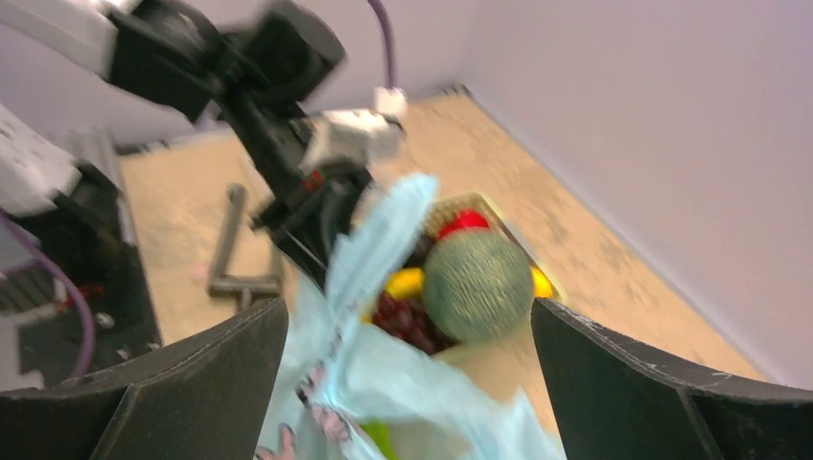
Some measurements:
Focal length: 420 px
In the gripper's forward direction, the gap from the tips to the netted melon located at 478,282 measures 14.9 centimetres.
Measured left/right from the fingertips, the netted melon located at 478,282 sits 6.2 centimetres right.
